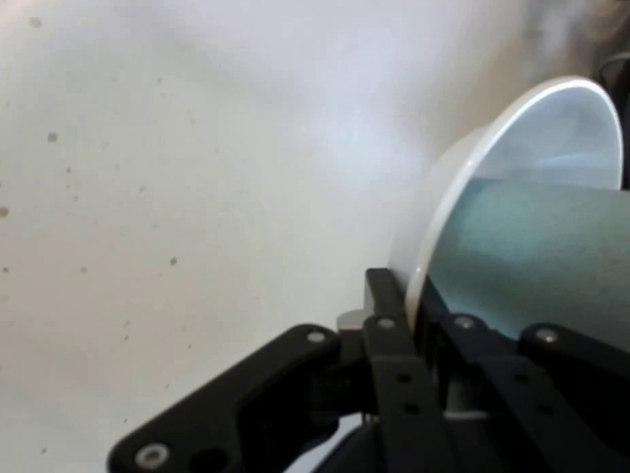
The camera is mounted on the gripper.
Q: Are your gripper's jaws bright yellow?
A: No, they're black.
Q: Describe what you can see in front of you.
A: A black gripper with metal screws reaches in from the bottom and is at the rim of a white, rounded container. Something smooth and grey-green is on the right, partly inside the rim. The rest of the view is mostly a pale surface with small dark specks, and the upper right corner is blurry.
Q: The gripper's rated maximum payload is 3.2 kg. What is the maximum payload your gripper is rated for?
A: 3.2 kg
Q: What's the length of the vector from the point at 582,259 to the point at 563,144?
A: 69 mm or so.
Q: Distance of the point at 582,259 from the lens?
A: The depth is 138 mm.
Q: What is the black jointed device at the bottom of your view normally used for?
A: It is used for gripping and holding objects.
